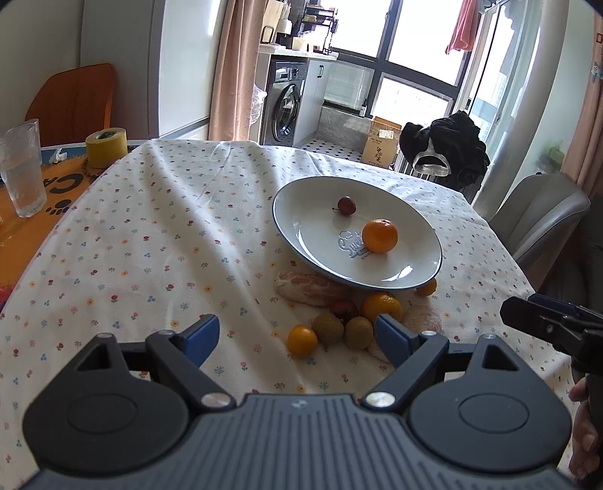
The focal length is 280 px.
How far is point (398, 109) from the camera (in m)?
2.44
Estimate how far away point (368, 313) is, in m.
0.23
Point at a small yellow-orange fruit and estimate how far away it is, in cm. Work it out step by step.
Pixel: (302, 340)
Edges: (294, 357), (309, 328)
Span in pixels = √((309 - 294)² + (357 - 328)²) = 33 px
True span ≈ 2.6 cm
Distance = focal length · true span / span in pixels = 280 · 2.6 / 33 = 22.1 cm
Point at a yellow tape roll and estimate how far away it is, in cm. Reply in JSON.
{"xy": [106, 147], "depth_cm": 36.6}
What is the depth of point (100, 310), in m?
0.20
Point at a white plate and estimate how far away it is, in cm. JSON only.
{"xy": [302, 222], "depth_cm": 33.4}
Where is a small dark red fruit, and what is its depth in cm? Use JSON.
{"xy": [346, 205], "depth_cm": 36.1}
